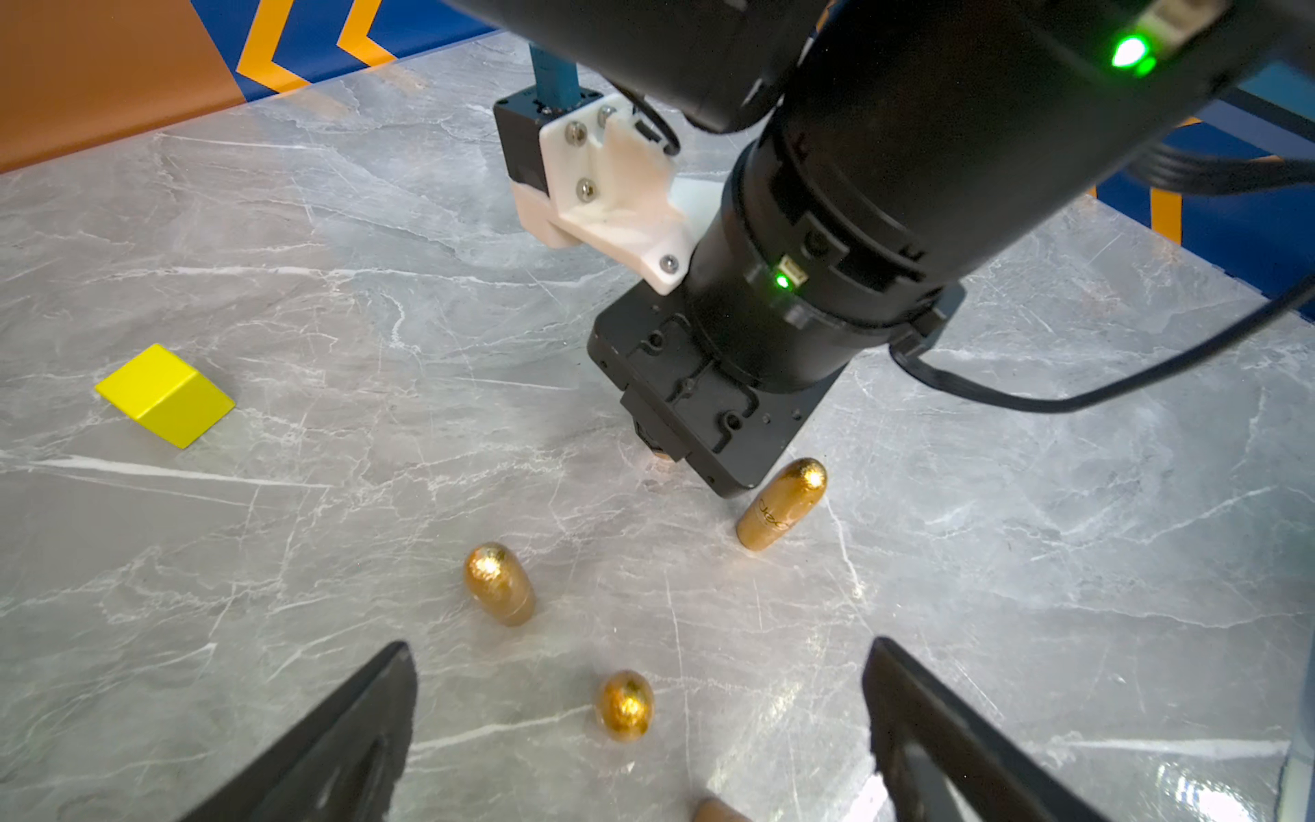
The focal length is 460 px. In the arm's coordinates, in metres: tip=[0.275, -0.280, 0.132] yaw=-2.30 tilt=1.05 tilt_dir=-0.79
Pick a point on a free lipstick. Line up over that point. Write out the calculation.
Free lipstick: pixel (625, 704)
Going straight down, the gripper lands at: (625, 680)
Offset right in the image ≈ 0.000 m
Offset up in the image ≈ -0.006 m
Image right, in the arm's axes = (cos(yaw), sin(yaw)) = (cos(-2.30), sin(-2.30)) = (-0.666, -0.746)
Image up, in the arm's axes = (-sin(yaw), cos(yaw)) = (0.746, -0.666)
Move = offset right × image right + offset up × image up = 0.000 × (-0.666, -0.746) + (-0.006) × (0.746, -0.666) = (-0.004, 0.004) m
New position = tip + move = (0.275, -0.280) + (-0.004, 0.004) = (0.271, -0.276) m
Length of the move = √((-0.004)² + 0.004²) = 0.006 m
Lined up before moving (within 0.02 m)? 0.006 < 0.02, so yes
